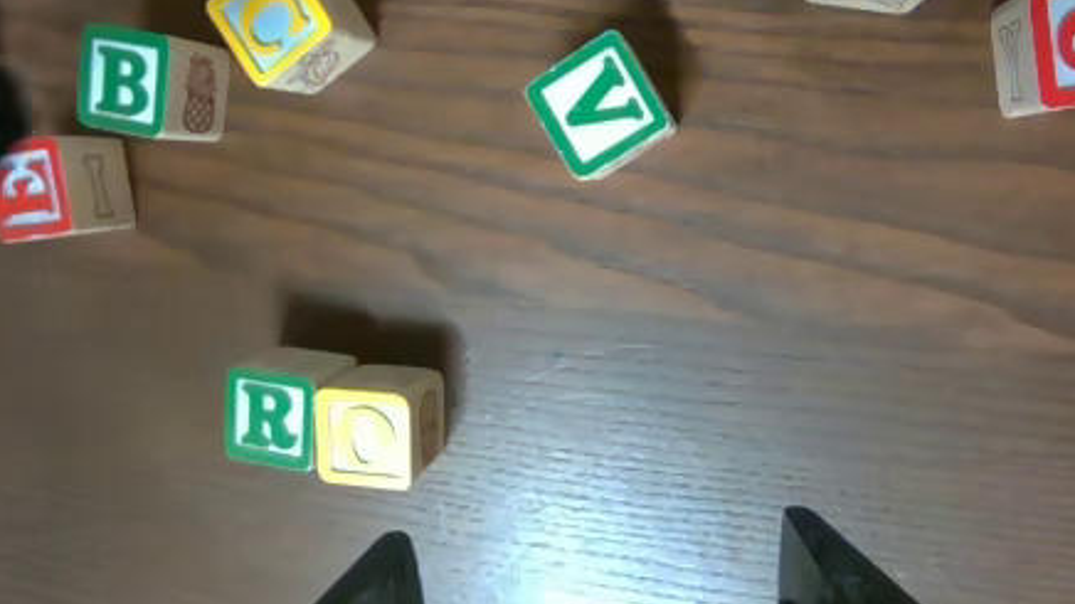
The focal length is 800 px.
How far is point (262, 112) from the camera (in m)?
0.263
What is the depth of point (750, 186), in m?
0.236
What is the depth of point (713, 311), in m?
0.244
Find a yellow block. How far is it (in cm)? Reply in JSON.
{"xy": [265, 6], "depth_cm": 22.5}
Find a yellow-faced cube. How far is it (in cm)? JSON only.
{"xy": [378, 405], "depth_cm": 23.6}
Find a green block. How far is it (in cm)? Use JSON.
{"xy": [592, 97], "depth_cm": 21.1}
